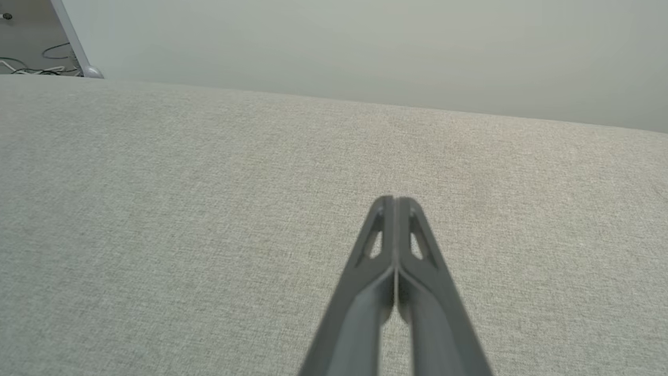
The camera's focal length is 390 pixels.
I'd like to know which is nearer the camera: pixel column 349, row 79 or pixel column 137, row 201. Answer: pixel column 137, row 201
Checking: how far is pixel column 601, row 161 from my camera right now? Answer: 35.4 cm
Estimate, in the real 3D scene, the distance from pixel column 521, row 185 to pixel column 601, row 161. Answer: 10.6 cm
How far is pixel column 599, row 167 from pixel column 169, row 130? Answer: 42.6 cm
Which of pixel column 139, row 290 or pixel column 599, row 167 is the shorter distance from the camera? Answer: pixel column 139, row 290
